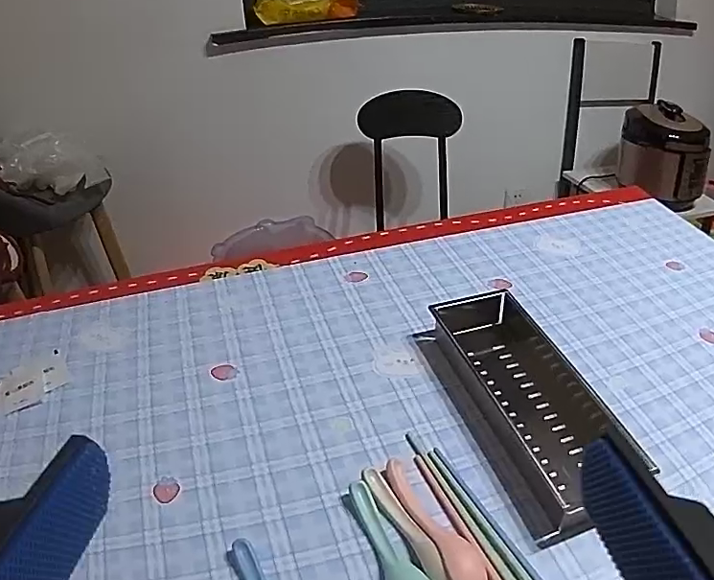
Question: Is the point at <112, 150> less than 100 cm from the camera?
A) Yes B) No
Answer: B)

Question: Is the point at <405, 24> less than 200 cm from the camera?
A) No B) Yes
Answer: B)

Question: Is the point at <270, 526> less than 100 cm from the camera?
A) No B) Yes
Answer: B)

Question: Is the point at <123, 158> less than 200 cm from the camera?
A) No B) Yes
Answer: B)

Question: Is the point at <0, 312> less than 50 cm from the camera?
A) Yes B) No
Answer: B)

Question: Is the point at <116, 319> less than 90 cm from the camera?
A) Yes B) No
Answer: A)

